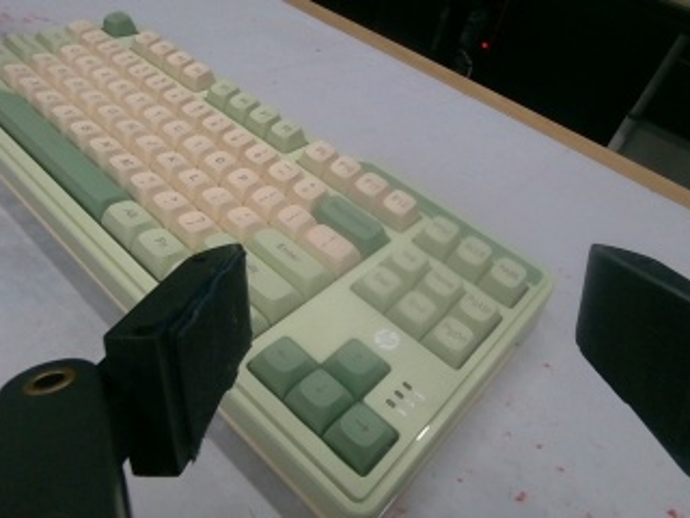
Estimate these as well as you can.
depth check: the spot at pixel <363, 175> vs the spot at pixel <117, 372>, which is farther
Answer in JSON.
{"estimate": "spot at pixel <363, 175>"}

the spot at pixel <594, 137> or the spot at pixel <365, 337> nearer to camera
Answer in JSON.
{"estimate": "spot at pixel <365, 337>"}

Checking: how far is the spot at pixel <259, 24> from my camera right now, in mm? Answer in JSON.
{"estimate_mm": 508}

